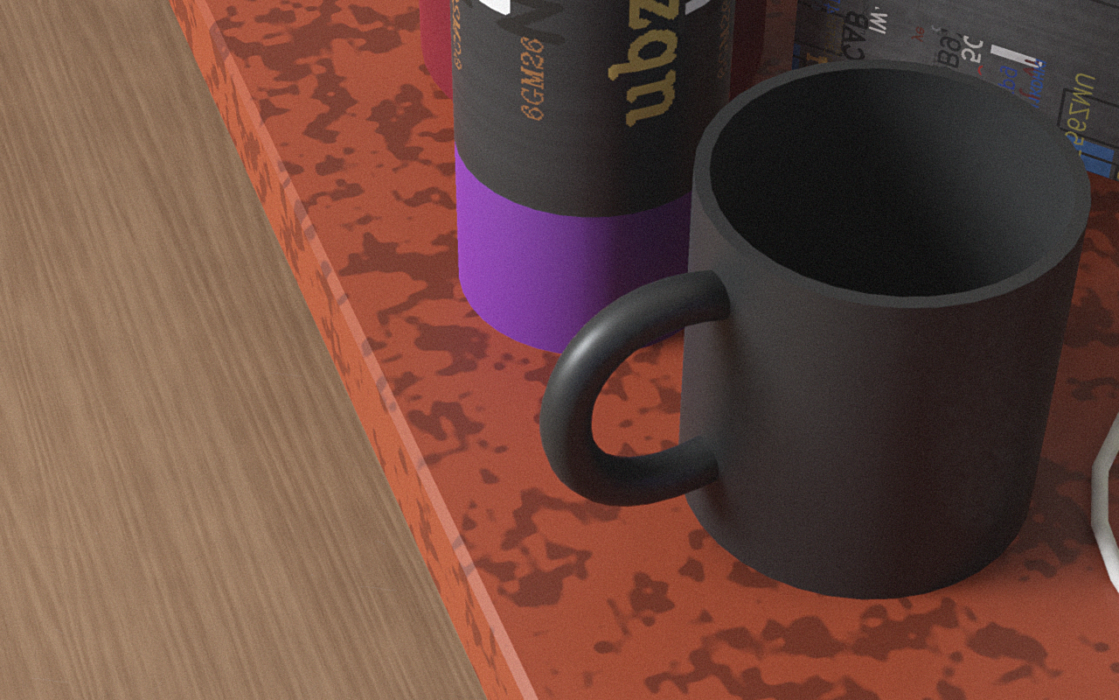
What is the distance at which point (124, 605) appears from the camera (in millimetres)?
1406

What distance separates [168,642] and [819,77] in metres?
0.978

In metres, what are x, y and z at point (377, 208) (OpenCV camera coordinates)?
(-0.043, -0.034, 0.568)

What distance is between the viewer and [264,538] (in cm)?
144.6

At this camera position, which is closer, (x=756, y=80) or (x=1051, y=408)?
(x=1051, y=408)

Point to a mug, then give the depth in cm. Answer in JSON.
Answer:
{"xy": [840, 381], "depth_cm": 44.0}

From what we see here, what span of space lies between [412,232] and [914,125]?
5.22 inches

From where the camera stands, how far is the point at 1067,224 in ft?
1.493

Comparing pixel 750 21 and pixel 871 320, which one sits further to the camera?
pixel 750 21

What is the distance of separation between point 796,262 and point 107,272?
3.848 feet

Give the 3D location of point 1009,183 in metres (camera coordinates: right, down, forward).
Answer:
(0.091, -0.034, 0.480)

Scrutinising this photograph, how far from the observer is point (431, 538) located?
509 millimetres

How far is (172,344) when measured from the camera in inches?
61.93

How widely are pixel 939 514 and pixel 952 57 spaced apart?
156mm

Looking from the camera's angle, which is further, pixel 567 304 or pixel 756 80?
pixel 756 80

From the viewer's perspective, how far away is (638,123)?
48.8 centimetres

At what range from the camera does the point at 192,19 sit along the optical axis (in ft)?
2.120

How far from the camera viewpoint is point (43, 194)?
1687 mm
